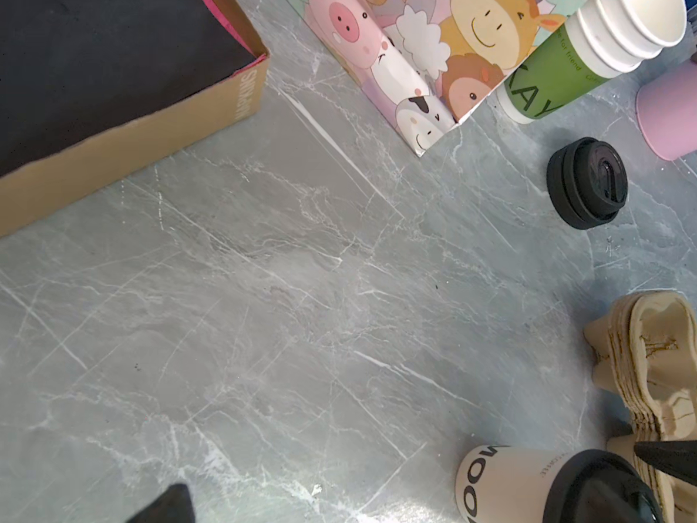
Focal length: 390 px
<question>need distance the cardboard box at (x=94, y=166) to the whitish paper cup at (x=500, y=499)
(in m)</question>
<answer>0.314</answer>
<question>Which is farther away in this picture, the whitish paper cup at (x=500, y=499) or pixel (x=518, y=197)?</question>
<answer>pixel (x=518, y=197)</answer>
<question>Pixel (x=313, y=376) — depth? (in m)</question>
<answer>0.282</answer>
